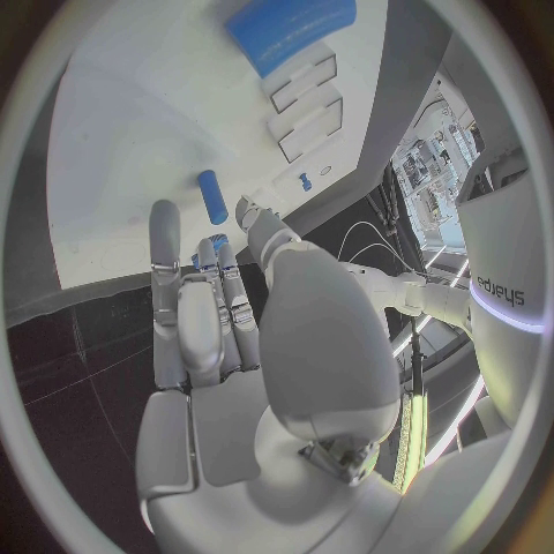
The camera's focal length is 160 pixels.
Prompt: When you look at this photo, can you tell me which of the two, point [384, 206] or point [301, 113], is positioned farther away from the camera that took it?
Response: Point [384, 206].

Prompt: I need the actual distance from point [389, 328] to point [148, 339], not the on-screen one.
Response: 1664mm.

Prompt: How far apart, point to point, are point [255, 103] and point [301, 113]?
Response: 39mm.

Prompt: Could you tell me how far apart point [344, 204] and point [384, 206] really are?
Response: 299mm.

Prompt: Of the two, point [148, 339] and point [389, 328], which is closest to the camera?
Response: Point [148, 339].

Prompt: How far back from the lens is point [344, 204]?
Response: 569mm.

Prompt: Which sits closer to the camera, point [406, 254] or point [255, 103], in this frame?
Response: Point [255, 103].

